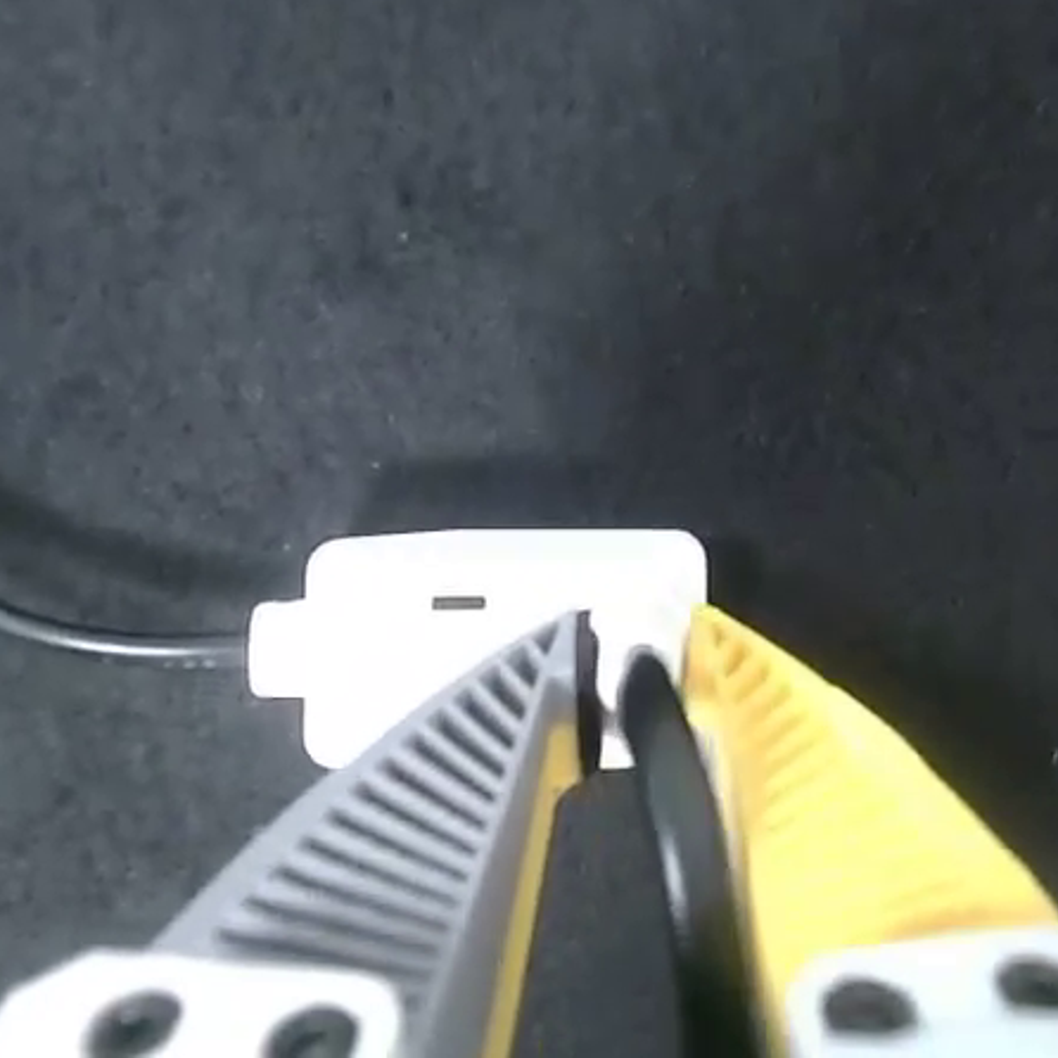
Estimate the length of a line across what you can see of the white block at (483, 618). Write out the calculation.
Real size ~ 5.5 cm
Edges: (249, 674), (706, 566)
Size in the image = sqrt((706 - 249)**2 + (674 - 566)**2) = 470 px
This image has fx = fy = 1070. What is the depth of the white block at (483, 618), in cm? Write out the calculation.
Distance = focal length * real size / size in the image = 1070 * 5.5 / 470 = 12.5 cm
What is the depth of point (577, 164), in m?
0.115
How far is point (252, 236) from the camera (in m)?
0.115
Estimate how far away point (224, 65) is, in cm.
11.0
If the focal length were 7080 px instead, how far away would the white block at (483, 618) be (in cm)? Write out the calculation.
Distance = focal length * real size / size in the image = 7080 * 5.5 / 470 = 82.9 cm
